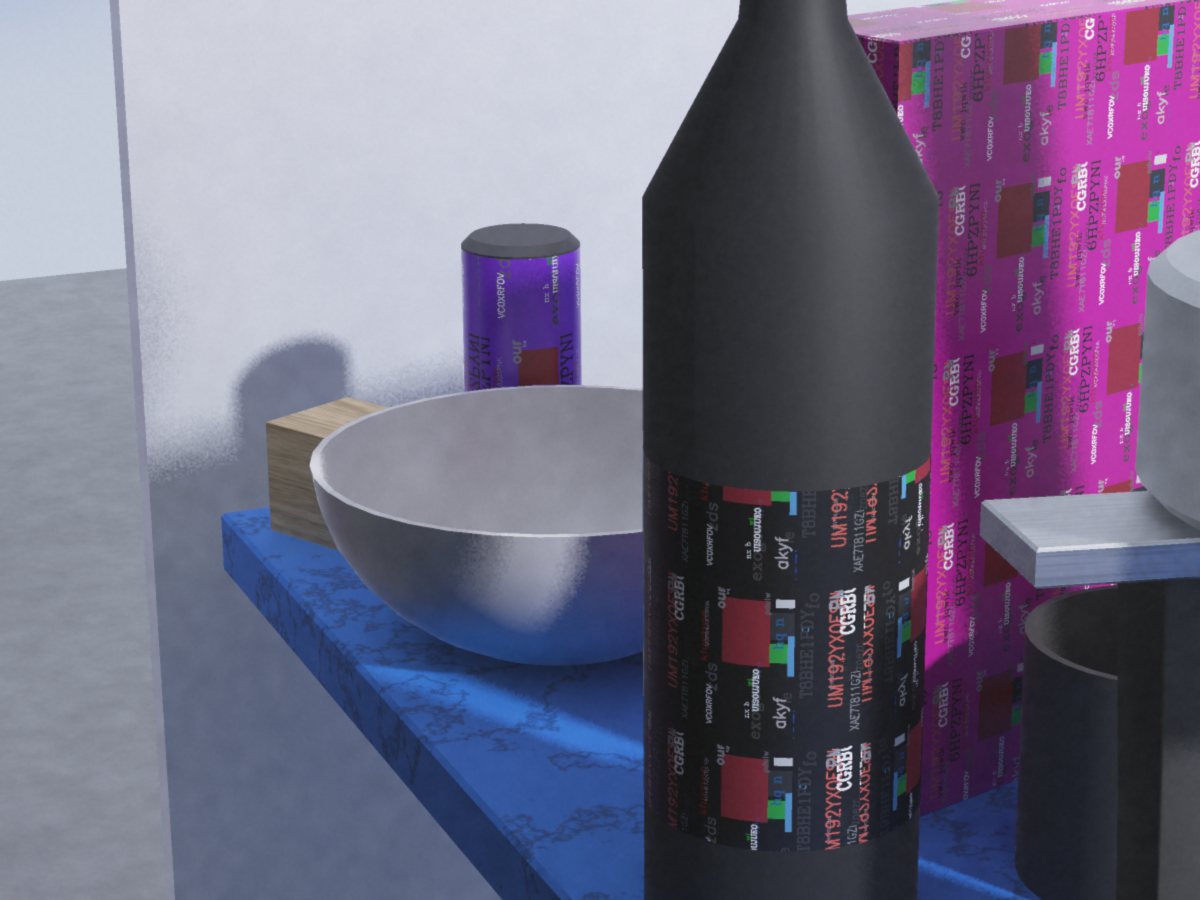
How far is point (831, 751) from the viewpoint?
0.80m

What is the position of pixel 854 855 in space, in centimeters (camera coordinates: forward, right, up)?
(81.2, 7.8, -12.4)

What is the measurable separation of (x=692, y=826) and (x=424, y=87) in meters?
0.60

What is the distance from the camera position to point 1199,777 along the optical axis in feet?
1.27

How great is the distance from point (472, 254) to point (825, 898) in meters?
0.44

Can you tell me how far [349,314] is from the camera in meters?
1.34

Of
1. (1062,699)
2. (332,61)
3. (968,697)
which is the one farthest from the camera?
(332,61)

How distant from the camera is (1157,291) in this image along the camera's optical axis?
37.9 cm

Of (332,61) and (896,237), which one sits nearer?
(896,237)

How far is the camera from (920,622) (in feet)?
2.67

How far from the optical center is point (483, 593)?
99.6cm

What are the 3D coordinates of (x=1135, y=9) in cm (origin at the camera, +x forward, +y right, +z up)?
(89.0, 17.9, 14.7)

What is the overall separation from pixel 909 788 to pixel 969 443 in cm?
12.9

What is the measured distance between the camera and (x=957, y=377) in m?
0.88

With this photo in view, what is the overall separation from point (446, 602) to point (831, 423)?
27.9cm

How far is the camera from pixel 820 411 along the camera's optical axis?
76.5cm

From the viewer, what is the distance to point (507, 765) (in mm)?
964

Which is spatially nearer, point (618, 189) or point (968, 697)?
point (968, 697)

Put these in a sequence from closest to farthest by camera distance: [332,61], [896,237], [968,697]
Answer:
[896,237] < [968,697] < [332,61]

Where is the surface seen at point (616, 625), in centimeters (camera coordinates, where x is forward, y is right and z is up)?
(100.9, 0.6, -6.6)

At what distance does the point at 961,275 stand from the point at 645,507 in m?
0.14

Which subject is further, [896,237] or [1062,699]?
[1062,699]

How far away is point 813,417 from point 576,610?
0.25 meters
